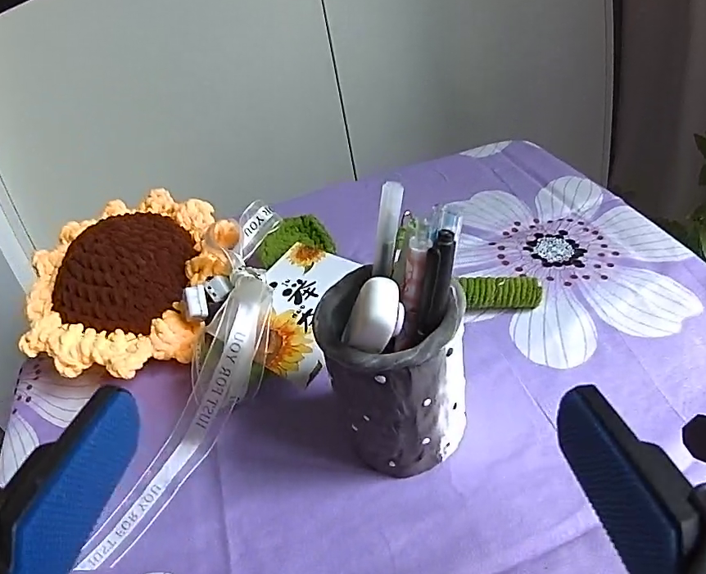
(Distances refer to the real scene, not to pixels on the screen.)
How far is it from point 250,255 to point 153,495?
0.202m

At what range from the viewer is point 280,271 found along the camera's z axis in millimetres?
378

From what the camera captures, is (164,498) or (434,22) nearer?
(164,498)

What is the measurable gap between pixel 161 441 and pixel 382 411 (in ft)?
0.548

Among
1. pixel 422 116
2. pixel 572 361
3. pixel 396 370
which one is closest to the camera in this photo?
pixel 396 370

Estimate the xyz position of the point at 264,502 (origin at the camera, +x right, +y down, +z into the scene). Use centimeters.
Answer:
(-5.0, 12.3, 26.5)

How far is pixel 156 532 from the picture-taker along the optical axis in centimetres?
25.3

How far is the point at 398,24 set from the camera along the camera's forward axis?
648mm

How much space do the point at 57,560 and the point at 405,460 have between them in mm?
205

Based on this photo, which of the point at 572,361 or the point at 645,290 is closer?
the point at 572,361

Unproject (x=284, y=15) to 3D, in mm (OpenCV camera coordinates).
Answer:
(-92, -361, 596)

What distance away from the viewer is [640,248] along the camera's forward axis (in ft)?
1.237

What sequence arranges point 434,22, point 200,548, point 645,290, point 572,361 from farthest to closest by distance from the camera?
1. point 434,22
2. point 645,290
3. point 572,361
4. point 200,548

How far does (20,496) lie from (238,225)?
33.7cm

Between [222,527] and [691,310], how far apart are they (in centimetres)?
34.8

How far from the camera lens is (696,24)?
0.599 meters

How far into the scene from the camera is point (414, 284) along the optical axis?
0.218 meters

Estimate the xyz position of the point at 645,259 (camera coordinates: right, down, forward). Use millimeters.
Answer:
(242, -18, 365)

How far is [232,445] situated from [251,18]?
0.539 metres

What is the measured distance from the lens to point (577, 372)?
0.981 ft

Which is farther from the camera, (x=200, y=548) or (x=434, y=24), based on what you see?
(x=434, y=24)

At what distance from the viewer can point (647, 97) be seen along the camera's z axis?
0.795 meters

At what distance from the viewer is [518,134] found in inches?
32.26
